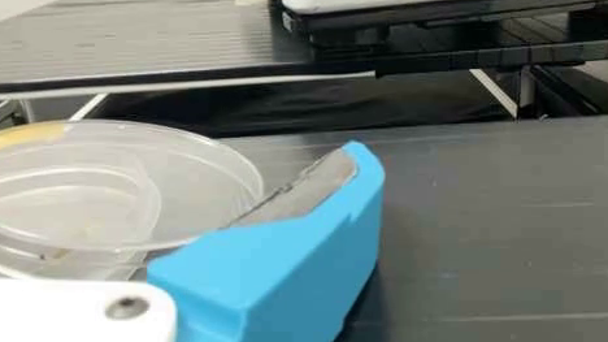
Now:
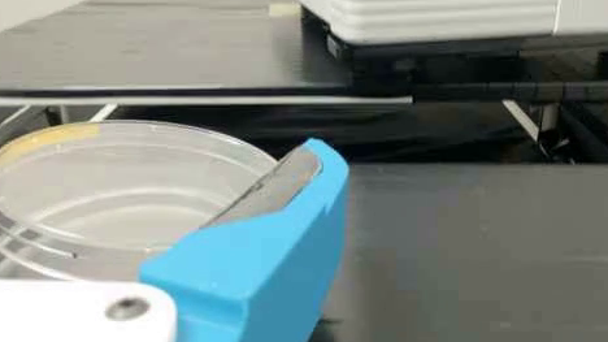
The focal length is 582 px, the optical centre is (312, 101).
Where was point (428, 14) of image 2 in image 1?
out of view
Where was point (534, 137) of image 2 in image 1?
[513, 113]
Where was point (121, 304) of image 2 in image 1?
on the gripper
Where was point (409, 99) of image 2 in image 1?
[372, 73]
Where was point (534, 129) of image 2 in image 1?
[512, 105]
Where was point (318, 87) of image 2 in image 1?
[279, 67]
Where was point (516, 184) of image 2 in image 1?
[471, 141]
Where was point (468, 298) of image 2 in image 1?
[409, 254]
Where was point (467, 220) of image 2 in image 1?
[416, 179]
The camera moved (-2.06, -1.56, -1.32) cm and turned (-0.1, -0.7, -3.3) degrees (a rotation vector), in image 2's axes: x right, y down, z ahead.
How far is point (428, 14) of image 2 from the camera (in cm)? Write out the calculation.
In image 1: out of view, so can't triangulate
Depth by eye ≈ 32.8 cm
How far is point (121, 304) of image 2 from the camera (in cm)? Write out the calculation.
In image 1: it moves with the camera, so can't triangulate
Depth by eye ≈ 7.0 cm
